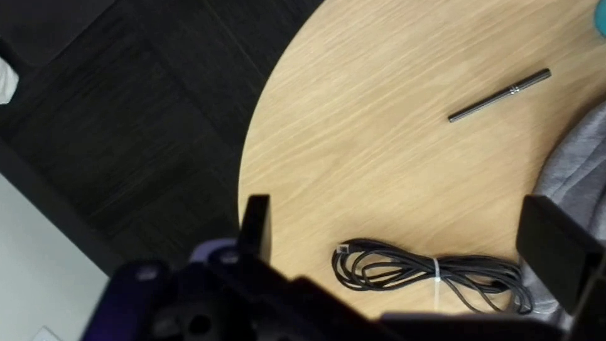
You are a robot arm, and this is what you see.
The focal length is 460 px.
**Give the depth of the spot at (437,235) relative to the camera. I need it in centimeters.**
~69.0 centimeters

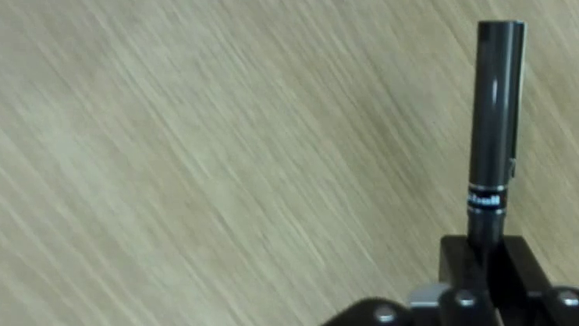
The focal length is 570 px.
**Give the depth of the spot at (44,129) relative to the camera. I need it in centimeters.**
~18.6 centimeters

